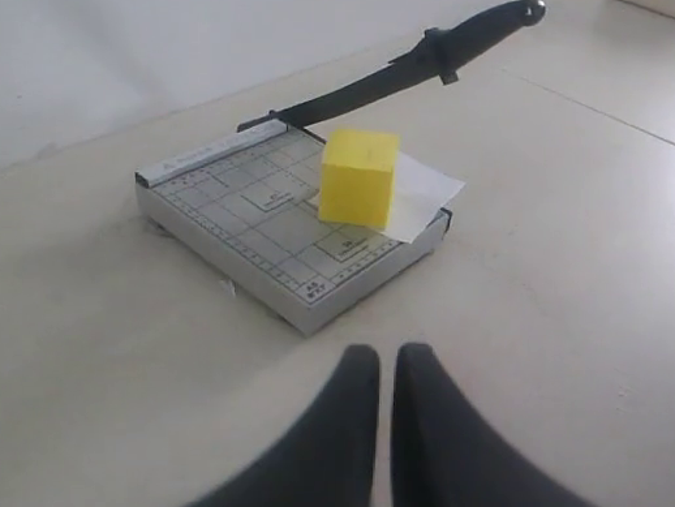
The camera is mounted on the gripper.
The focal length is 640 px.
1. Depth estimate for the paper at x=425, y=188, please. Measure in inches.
Roughly 23.5 inches
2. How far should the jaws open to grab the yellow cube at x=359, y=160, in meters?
Roughly 0.057 meters
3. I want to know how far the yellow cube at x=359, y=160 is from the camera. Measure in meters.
Roughly 0.520 meters
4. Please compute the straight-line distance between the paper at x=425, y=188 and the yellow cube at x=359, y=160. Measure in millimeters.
Roughly 98 millimeters
